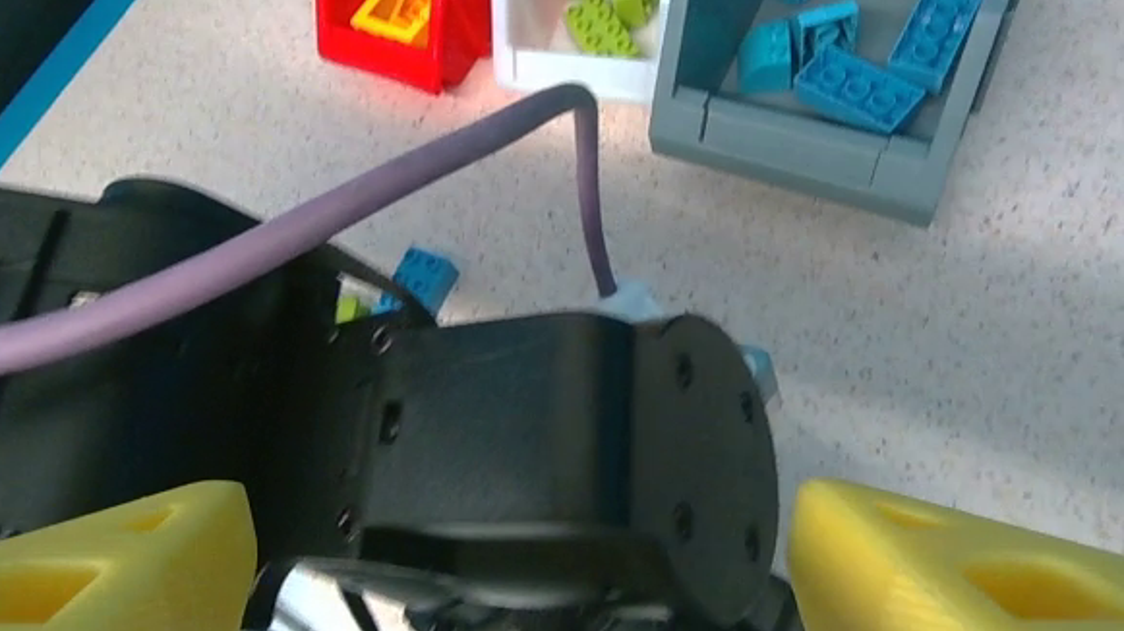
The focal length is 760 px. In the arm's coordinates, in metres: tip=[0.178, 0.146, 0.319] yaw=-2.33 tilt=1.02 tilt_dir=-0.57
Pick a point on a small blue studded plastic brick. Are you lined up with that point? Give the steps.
Small blue studded plastic brick: pixel (838, 84)
Where the gripper would land, going straight down: (571, 548)
Gap right in the picture ≈ 0.111 m
Gap up in the picture ≈ 0.278 m
Picture right, in the arm's axes = (cos(yaw), sin(yaw)) = (cos(-2.33), sin(-2.33)) = (-0.688, -0.725)
Picture up, in the arm's axes = (-sin(yaw), cos(yaw)) = (0.725, -0.688)
Move = gap right × picture right + gap up × picture up = 0.111 × (-0.688, -0.725) + 0.278 × (0.725, -0.688) = (0.125, -0.272) m
Target = tip + move = (0.178, 0.146) + (0.125, -0.272) = (0.303, -0.126) m
Length of the move = √(0.125² + (-0.272)²) = 0.299 m
Lined up (within 0.02 m)? 0.299 ≥ 0.02, so no
